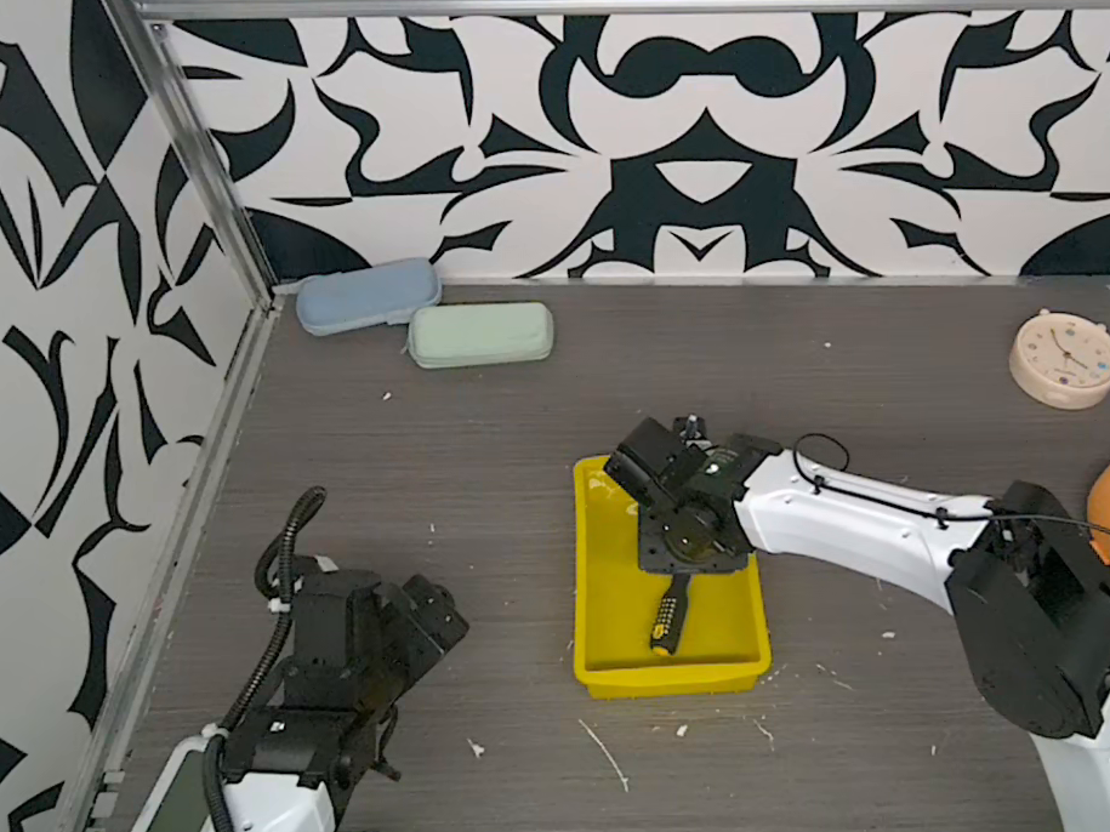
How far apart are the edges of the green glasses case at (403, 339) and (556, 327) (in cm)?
19.1
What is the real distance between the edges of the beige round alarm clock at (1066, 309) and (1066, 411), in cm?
14.0
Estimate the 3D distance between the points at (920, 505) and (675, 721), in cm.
40.4
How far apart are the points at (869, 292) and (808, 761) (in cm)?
65.0
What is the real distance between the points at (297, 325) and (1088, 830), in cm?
99.7
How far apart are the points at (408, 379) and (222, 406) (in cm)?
25.5
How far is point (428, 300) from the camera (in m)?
1.181
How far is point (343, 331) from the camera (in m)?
1.172
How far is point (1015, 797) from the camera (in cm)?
82.7
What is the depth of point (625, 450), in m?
0.757
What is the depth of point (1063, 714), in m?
0.524
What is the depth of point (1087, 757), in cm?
56.4
